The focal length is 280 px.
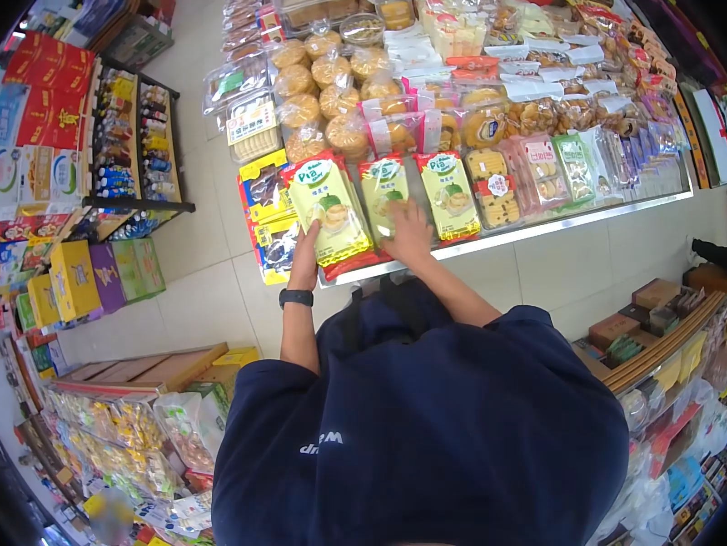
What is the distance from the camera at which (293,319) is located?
0.480 meters

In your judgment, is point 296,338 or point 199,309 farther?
point 199,309

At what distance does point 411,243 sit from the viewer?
21.72 inches

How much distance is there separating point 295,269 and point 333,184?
17.6cm

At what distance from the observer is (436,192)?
62.6 cm

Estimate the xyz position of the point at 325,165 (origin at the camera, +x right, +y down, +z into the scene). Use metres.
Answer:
(-0.071, -0.208, 0.506)

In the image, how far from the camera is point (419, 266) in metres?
0.517

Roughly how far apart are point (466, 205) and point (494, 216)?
0.073 m

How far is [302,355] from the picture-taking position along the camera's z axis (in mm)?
454

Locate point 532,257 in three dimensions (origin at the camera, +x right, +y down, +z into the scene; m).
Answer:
(1.015, -0.095, 1.452)

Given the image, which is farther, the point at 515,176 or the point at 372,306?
the point at 515,176

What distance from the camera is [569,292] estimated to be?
1604 millimetres

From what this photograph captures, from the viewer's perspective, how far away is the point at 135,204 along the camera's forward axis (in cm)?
105.3

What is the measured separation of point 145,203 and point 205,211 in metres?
0.457

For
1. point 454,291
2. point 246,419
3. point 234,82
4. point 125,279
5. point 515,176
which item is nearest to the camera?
point 246,419

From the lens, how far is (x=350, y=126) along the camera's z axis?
519 mm

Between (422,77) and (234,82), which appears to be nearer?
(422,77)

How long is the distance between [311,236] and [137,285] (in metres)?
1.584

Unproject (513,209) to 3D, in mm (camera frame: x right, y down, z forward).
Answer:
(362, -155, 591)

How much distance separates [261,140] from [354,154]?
26.3 cm

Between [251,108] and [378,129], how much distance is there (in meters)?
0.389

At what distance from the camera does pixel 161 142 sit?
1272 millimetres

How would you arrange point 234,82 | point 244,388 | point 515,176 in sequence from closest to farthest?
point 244,388 < point 515,176 < point 234,82
